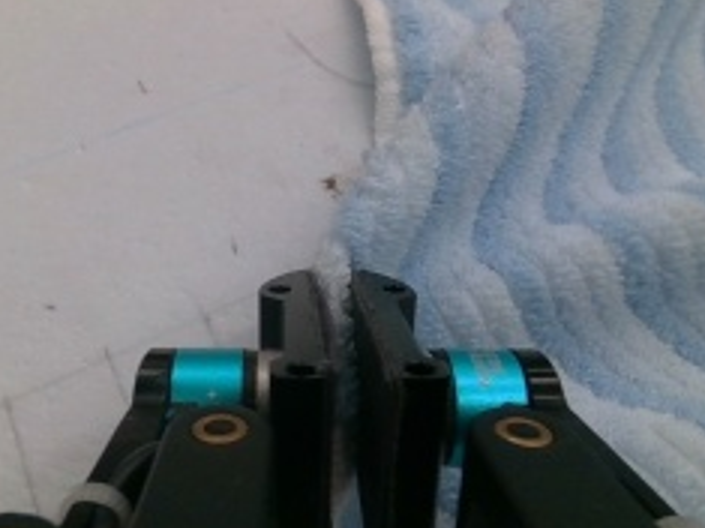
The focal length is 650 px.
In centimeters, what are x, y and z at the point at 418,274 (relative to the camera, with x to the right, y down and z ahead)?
(1.3, 0.2, 13.7)

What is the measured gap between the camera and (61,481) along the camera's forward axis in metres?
0.104

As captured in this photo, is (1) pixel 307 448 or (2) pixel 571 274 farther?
(2) pixel 571 274

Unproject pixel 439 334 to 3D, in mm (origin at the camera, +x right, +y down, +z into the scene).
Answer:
(16, 13, 124)

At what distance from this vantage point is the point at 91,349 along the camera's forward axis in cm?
12.0

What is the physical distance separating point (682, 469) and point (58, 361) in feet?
0.349

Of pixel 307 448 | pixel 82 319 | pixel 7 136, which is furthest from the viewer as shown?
pixel 7 136

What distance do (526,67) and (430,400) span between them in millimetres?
120

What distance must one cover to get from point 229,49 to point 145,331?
0.290 feet

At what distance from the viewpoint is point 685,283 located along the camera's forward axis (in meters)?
0.134

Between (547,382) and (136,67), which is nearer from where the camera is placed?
(547,382)

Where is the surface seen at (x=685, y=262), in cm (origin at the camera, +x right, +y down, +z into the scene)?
(6.4, 0.0, 13.5)

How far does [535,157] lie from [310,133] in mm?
54

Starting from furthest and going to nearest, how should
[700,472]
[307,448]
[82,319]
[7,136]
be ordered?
[7,136] > [82,319] > [700,472] > [307,448]

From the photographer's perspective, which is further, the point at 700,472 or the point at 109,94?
the point at 109,94

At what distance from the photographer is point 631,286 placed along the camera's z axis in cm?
13.2

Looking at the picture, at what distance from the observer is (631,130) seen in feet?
0.569

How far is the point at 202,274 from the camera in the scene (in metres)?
0.132

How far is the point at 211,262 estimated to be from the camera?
13.4 centimetres

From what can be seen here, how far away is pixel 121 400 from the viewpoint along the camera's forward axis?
114mm

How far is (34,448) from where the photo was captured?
0.351ft

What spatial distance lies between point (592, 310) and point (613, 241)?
1.8 cm
